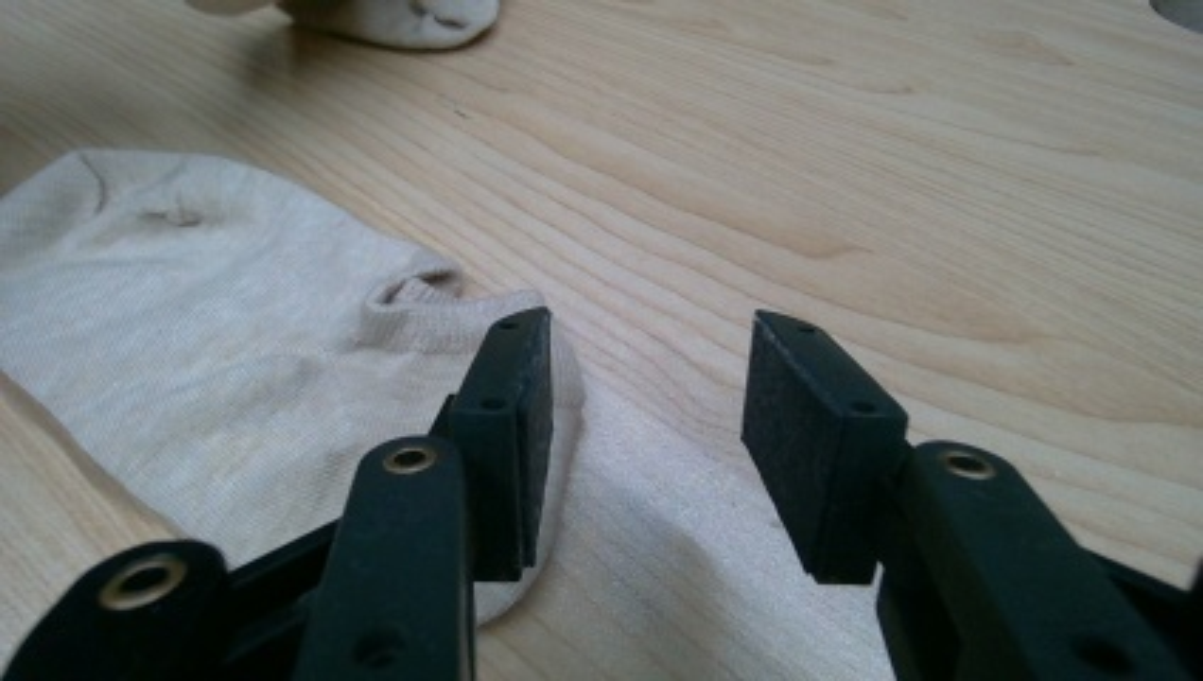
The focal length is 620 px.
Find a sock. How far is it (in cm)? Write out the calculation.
Pixel: (239, 336)
Edges: (91, 453), (317, 198)
Size in pixels = √((317 − 91)² + (453 − 198)²) = 341 px
Physical size ≈ 8.7 cm
Depth = focal length × physical size / size in pixels = 620 × 8.7 / 341 = 15.8 cm
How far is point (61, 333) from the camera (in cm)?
15.2
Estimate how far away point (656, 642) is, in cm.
11.3
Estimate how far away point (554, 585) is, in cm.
11.9
